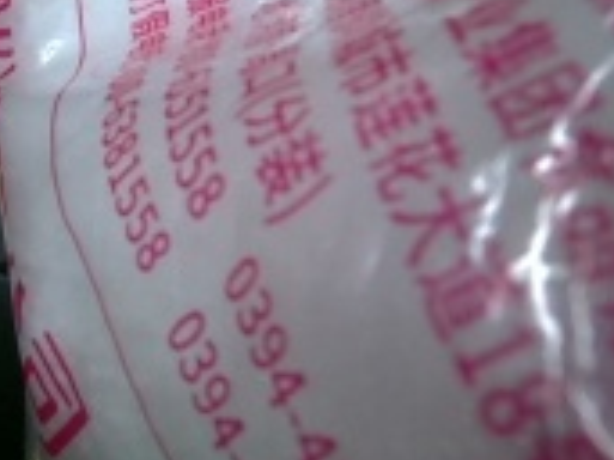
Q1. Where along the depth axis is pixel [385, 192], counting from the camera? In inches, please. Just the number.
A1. 2.1

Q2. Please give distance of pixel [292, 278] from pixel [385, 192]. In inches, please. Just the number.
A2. 0.3

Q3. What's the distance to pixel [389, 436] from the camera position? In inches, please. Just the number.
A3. 2.1

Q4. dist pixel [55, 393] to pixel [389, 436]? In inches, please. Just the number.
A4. 1.3

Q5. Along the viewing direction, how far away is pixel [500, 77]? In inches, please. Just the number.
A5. 2.1

